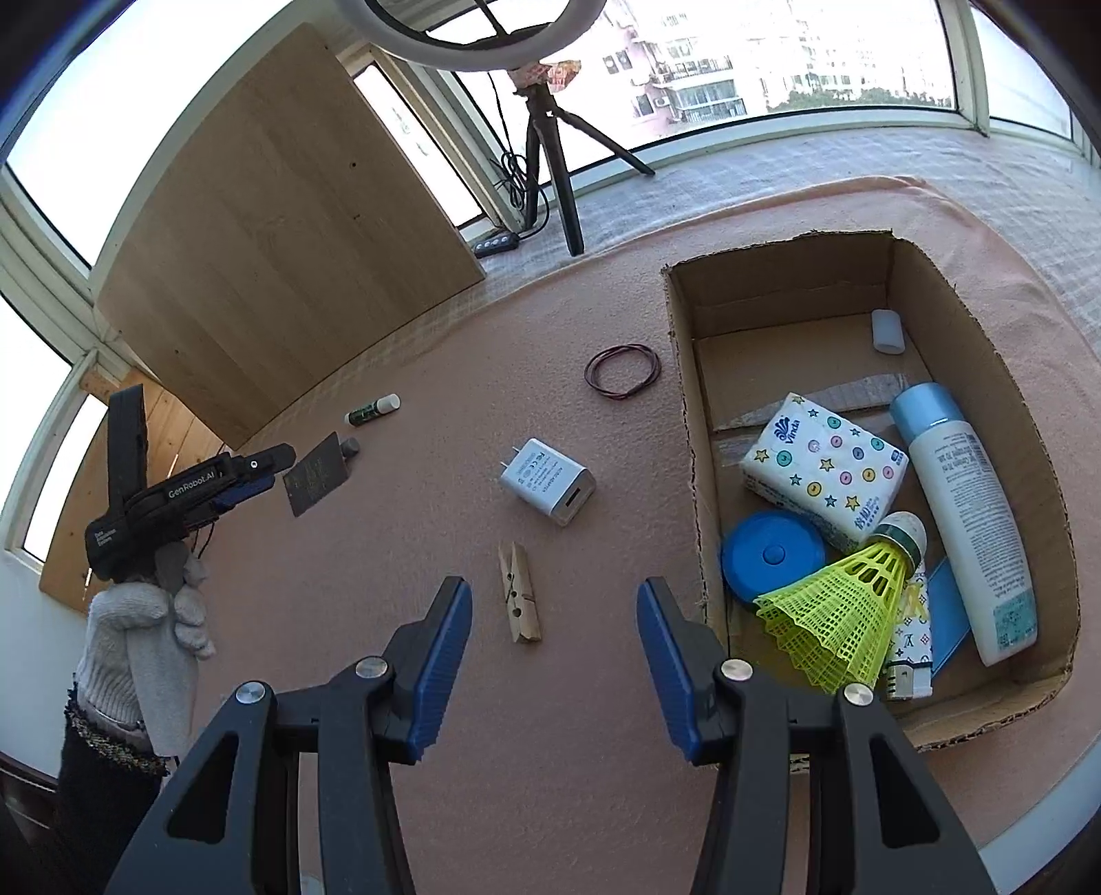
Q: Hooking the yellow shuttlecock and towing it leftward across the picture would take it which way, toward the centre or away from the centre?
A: Toward the centre.
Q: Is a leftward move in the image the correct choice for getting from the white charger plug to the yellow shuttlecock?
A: No.
